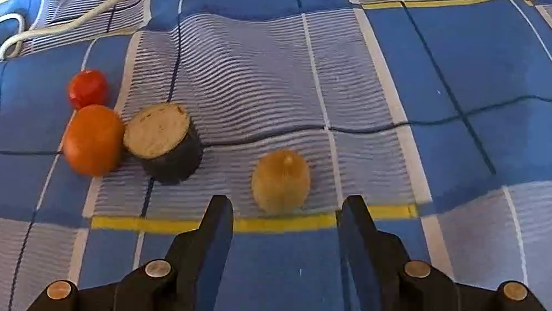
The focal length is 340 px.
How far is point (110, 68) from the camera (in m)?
0.218
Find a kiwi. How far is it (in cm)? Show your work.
Pixel: (281, 182)
Opposite edges: (280, 148), (280, 215)
Span in pixels = 215 − 148 = 67 px
Physical span ≈ 2.8 cm
Depth = focal length × physical span / span in pixels = 340 × 2.8 / 67 = 14.2 cm
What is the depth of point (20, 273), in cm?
12.8
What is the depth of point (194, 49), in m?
0.221
